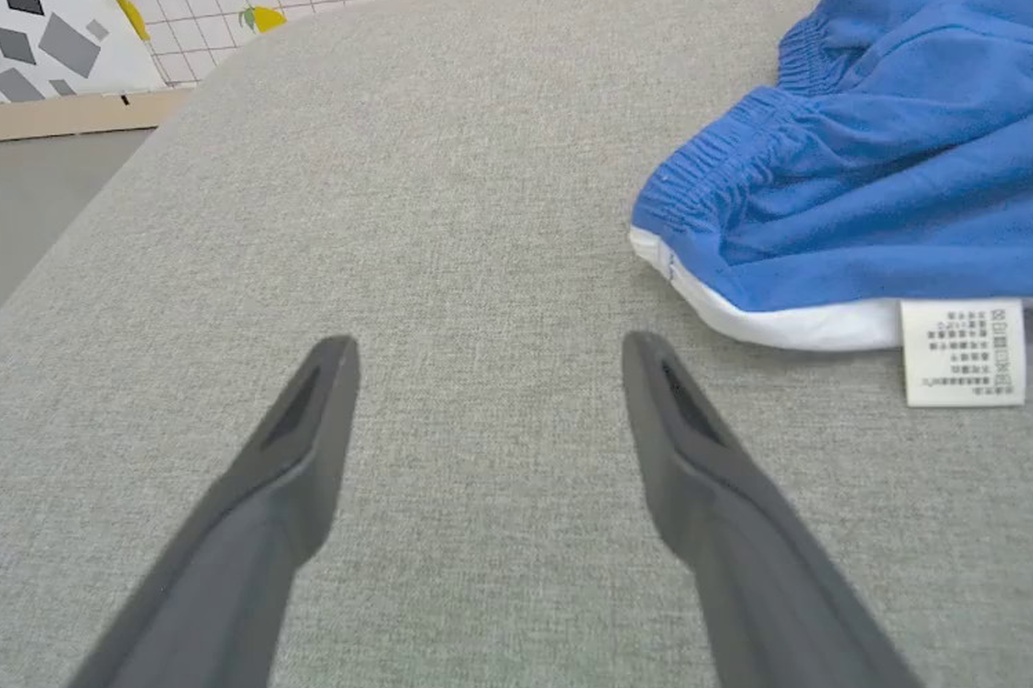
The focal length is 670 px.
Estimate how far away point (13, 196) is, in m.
1.16
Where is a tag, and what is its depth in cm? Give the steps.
Pixel: (964, 350)
Endpoints: (902, 354), (1025, 354)
Apparent size = 1025 − 902 = 123 px
Physical size ≈ 3.0 cm
Distance from the camera = focal length × physical size / apparent size = 670 × 3.0 / 123 = 16.3 cm
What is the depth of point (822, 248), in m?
0.20
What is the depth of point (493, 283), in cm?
22.7
